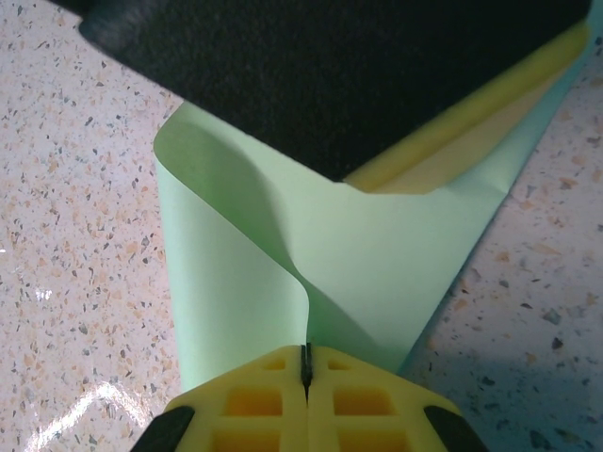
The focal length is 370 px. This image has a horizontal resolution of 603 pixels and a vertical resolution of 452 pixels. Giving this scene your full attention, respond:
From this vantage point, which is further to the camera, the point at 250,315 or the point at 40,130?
the point at 40,130

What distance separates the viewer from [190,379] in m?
0.110

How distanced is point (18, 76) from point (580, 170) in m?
0.206

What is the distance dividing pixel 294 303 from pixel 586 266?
68 millimetres

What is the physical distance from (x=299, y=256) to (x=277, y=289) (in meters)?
0.011

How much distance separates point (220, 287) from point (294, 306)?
0.023 metres

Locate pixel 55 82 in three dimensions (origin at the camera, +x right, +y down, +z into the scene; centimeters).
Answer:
(-10.0, -6.0, 14.8)

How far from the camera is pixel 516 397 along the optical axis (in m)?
0.081

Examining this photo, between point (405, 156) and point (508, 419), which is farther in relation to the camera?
point (508, 419)

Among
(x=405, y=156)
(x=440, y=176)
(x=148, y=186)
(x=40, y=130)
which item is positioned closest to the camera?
(x=405, y=156)

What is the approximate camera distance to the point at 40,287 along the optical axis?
0.466ft

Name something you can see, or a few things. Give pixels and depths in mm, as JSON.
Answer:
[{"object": "paper", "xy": [377, 264], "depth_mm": 92}]

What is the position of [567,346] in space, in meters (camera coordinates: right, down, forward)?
(0.056, 0.025, 0.078)

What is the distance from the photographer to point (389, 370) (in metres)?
0.090

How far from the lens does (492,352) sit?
83 mm

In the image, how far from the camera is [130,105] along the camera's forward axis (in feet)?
0.429

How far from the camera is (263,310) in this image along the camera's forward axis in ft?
0.339

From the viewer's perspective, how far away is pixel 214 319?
10.7 centimetres
